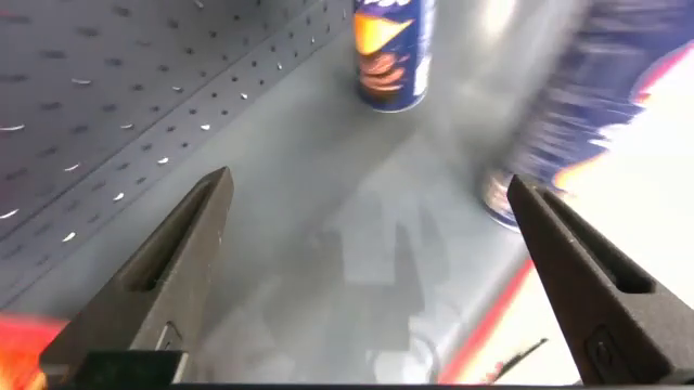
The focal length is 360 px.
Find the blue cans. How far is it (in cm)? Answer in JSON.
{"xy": [393, 53], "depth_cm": 28.4}
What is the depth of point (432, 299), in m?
0.265
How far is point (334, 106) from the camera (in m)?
0.373
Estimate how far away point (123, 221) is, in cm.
33.3
